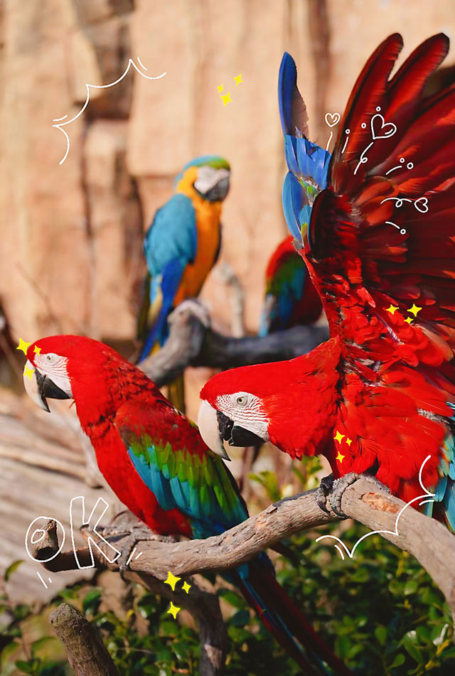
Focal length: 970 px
### need width of the blue and yellow macaw at (x=183, y=244)
approx. 0.15 m

